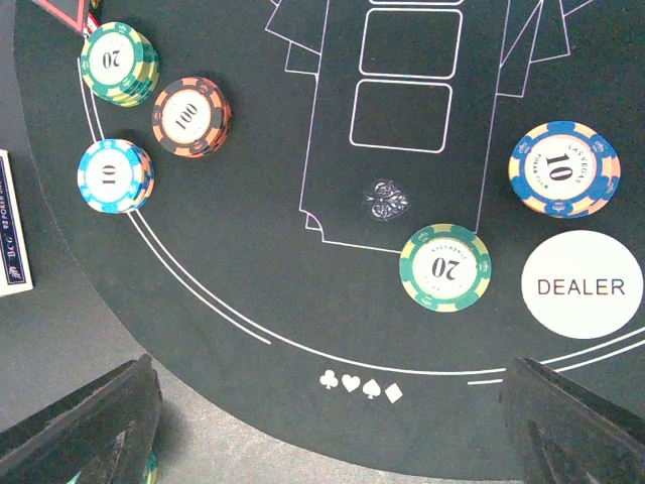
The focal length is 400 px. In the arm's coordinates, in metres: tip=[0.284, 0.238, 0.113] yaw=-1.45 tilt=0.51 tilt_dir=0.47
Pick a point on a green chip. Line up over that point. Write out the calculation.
Green chip: at (444, 262)
Where the gripper would land: (368, 315)
Error right in the image ≈ 0.035 m
Error up in the image ≈ 0.026 m
Image right, in the arm's axes = (cos(yaw), sin(yaw)) = (cos(-1.45), sin(-1.45)) = (0.121, -0.993)
Image up, in the arm's axes = (-sin(yaw), cos(yaw)) = (0.993, 0.121)
Move = error right × image right + error up × image up = 0.035 × (0.121, -0.993) + 0.026 × (0.993, 0.121) = (0.030, -0.032) m
Goal = tip + move = (0.284, 0.238) + (0.030, -0.032) = (0.314, 0.206) m
Distance to move = √(0.030² + (-0.032)²) = 0.044 m
Lined up before moving (within 0.02 m)? 0.044 ≥ 0.02, so no
